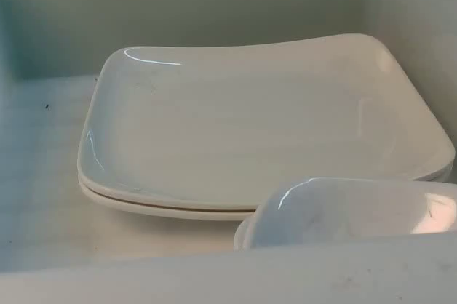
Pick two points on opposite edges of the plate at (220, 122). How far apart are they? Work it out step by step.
Real size ≈ 23.4 cm
Edge pixels: (82, 135), (432, 114)
Size in the image = sqrt((432 - 82)^2 + (135 - 114)^2) = 351 px
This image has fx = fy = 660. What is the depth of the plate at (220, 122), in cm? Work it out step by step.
Depth = focal length * real size / size in the image = 660 * 23.4 / 351 = 44.0 cm
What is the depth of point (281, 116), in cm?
48.1
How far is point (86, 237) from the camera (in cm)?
39.6
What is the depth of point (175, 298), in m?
0.147
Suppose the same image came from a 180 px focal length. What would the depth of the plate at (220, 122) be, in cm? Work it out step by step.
Depth = focal length * real size / size in the image = 180 * 23.4 / 351 = 12.0 cm
